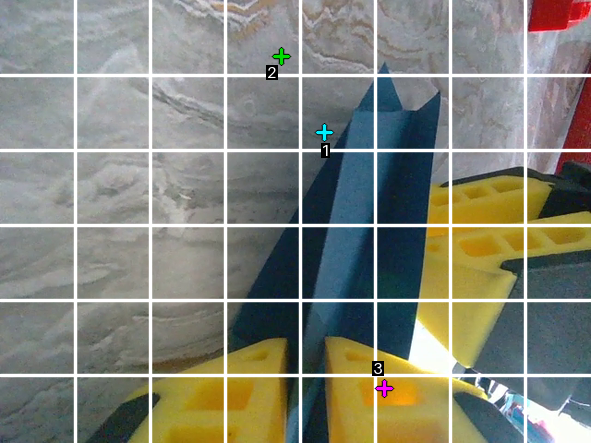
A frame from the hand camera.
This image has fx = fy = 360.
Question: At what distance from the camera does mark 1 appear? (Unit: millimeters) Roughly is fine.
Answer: 100

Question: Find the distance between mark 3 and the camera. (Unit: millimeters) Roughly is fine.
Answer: 71

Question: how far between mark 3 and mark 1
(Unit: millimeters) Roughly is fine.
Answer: 65

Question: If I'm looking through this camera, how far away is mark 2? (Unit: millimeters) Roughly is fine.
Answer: 82

